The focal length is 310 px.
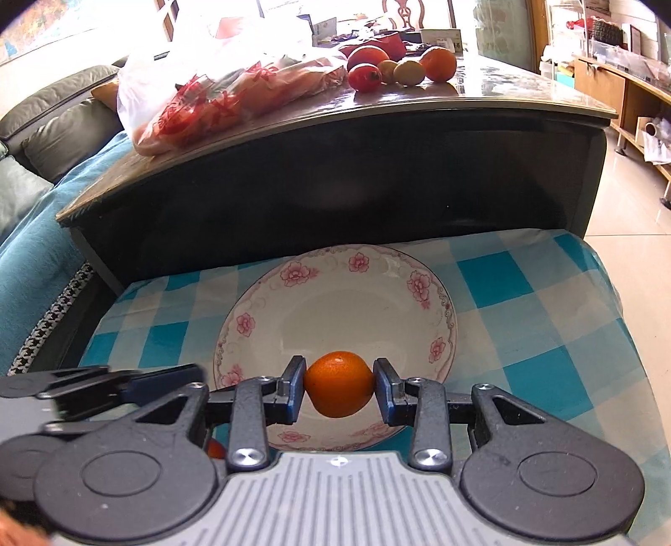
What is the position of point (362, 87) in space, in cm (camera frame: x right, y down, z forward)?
(2.1, -17.8, 22.9)

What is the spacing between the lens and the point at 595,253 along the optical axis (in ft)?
0.763

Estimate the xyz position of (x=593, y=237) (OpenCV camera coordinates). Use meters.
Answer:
(0.650, -0.142, 0.589)

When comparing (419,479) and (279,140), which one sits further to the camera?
(279,140)

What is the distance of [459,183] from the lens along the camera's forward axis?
249mm

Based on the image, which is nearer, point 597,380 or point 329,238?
point 597,380

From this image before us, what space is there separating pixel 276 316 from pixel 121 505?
9.24 inches

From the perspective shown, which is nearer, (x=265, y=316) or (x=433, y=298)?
(x=433, y=298)

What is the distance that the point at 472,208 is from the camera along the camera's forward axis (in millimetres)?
266

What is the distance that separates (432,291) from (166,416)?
7.63 inches

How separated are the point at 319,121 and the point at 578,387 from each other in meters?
0.268

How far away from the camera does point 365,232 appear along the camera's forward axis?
300mm

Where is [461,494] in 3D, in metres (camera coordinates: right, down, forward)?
(0.023, 0.037, 0.045)

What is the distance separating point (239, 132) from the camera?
22.4cm

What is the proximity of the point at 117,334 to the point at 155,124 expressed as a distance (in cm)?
24.7

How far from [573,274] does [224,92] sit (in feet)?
1.152

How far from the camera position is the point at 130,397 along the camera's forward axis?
14.7 centimetres

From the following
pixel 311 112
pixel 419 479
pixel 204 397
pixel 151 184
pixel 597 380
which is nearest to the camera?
pixel 419 479

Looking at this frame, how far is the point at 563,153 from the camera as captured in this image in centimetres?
20.6

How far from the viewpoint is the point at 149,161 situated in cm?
26.6

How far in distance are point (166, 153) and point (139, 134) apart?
0.128 feet

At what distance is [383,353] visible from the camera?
0.224 m

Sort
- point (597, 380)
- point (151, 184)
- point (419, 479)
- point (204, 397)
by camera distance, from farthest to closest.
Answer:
point (151, 184), point (597, 380), point (204, 397), point (419, 479)
